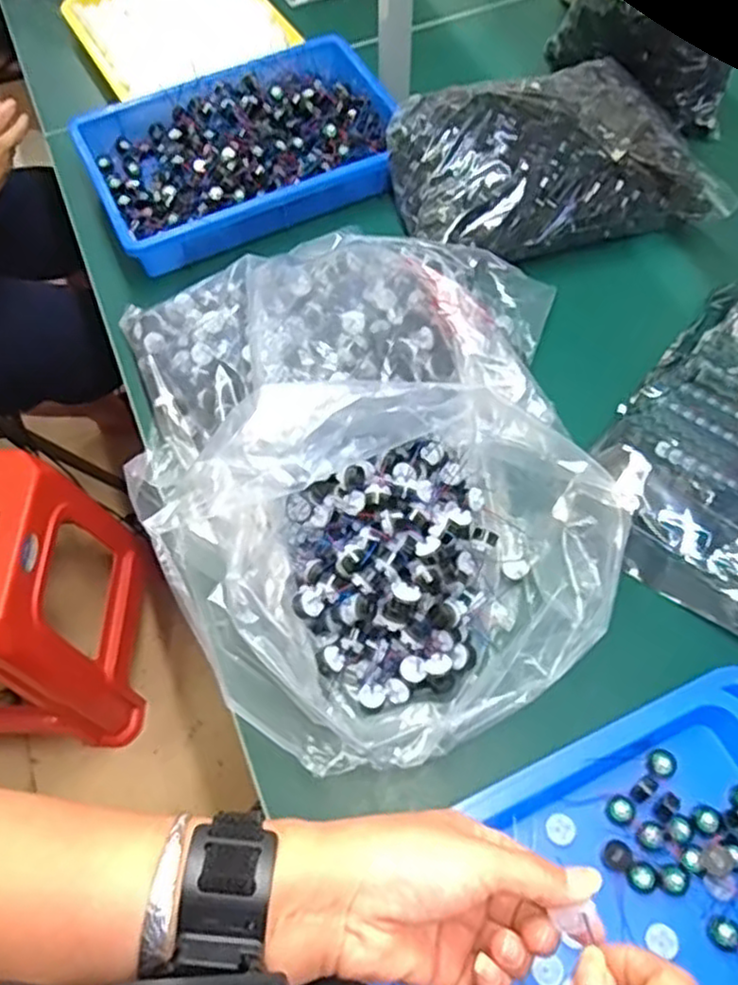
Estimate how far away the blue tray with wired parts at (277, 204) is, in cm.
88.3
